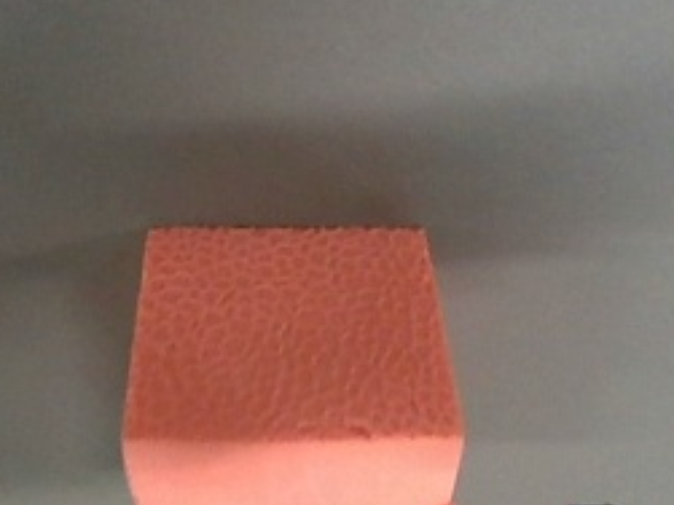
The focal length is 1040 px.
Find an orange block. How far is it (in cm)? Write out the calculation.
Position in the image: (291, 420)
Edges: (124, 440), (463, 440)
Size in pixels = 463 − 124 = 339 px
Actual size ≈ 5.9 cm
Depth = focal length × actual size / size in pixels = 1040 × 5.9 / 339 = 18.1 cm
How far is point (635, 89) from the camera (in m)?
0.214
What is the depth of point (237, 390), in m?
0.189
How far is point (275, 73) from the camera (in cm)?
20.9
